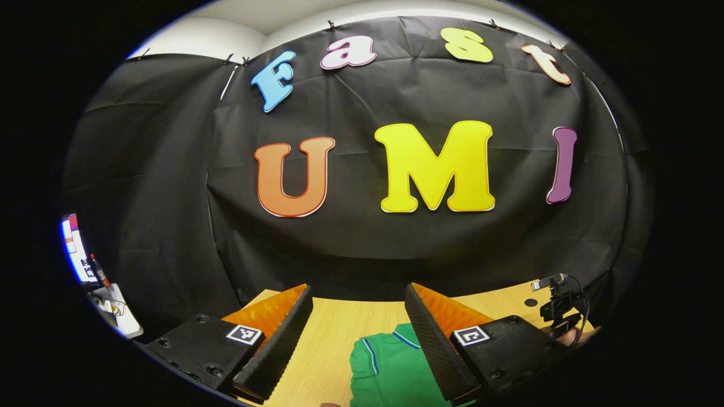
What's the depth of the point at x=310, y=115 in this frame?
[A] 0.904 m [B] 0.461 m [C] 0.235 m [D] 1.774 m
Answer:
[B]
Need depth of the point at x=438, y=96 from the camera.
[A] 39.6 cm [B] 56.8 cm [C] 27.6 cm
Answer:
[A]
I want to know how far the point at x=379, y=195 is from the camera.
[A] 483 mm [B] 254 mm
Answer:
[A]
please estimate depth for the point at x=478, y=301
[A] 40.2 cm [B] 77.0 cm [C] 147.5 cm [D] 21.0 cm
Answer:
[A]
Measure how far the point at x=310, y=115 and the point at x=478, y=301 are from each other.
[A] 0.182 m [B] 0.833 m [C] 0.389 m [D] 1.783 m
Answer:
[B]
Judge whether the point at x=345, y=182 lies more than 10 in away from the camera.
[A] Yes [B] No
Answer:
[A]
